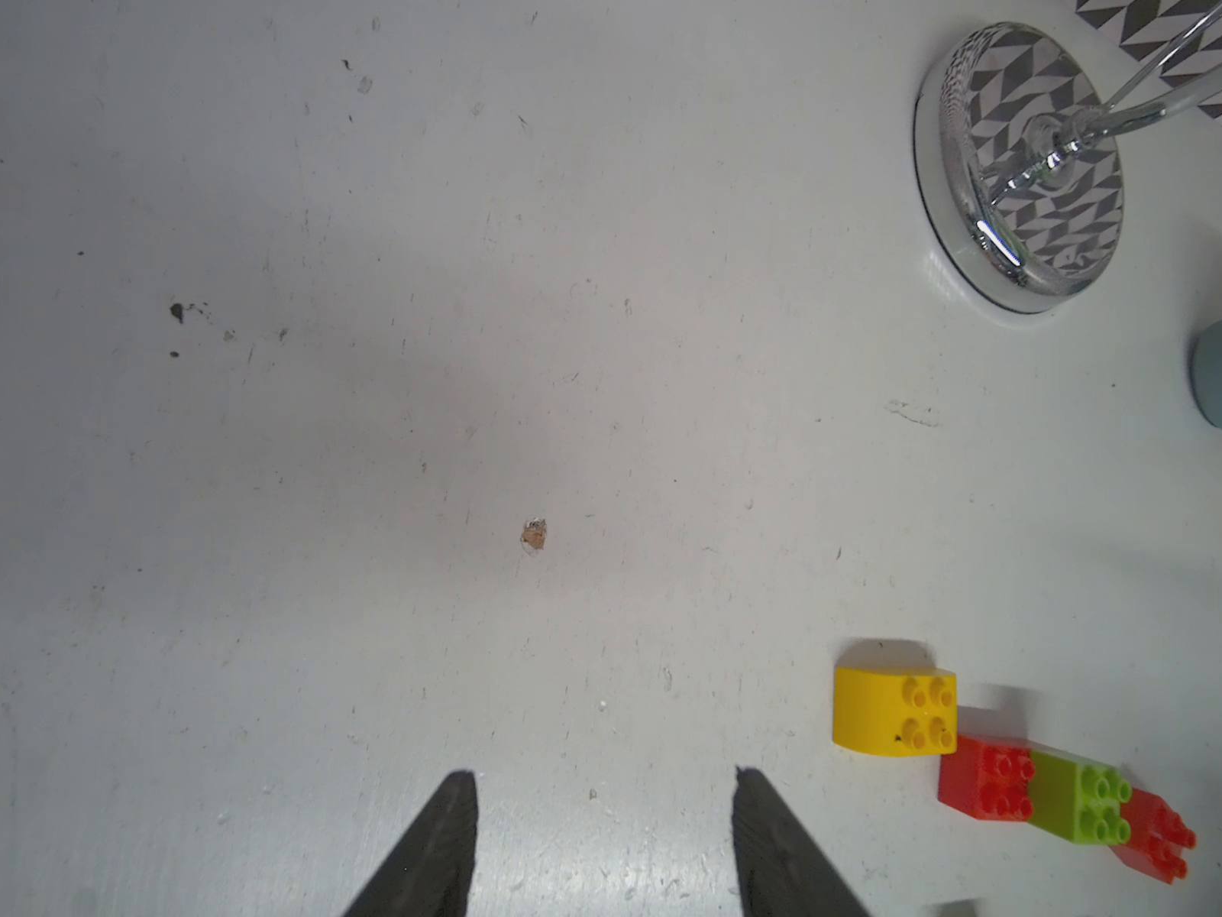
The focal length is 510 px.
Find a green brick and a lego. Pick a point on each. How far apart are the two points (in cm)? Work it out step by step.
Green brick: at (1077, 791), depth: about 23.0 cm
Lego: at (893, 704), depth: about 22.2 cm
Gap across the image: about 9.7 cm
Depth gap = 23.0 - 22.2 = 0.8 cm
Distance = sqrt(gap across the image^2 + depth gap^2) = sqrt(9.7^2 + 0.8^2) = 9.7 cm
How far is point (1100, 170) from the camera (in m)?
0.299
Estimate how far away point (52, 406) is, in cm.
15.2
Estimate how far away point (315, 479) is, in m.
0.173
